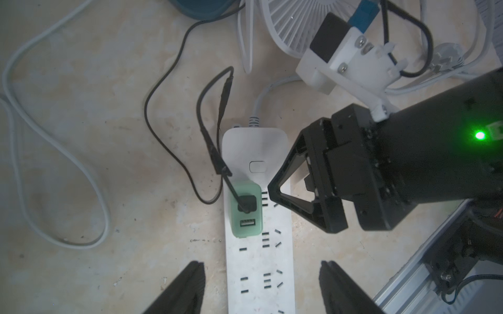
left or right for the white fan at [294, 17]

Right

How far forward of the tool tip is the white fan at [294, 17], along the tool axis? Round it. Write numbers in words.

Six inches

wrist camera vertical offset from the gripper axis to the white fan at [294, 17]
Round it. Write numbers in words.

Up five inches

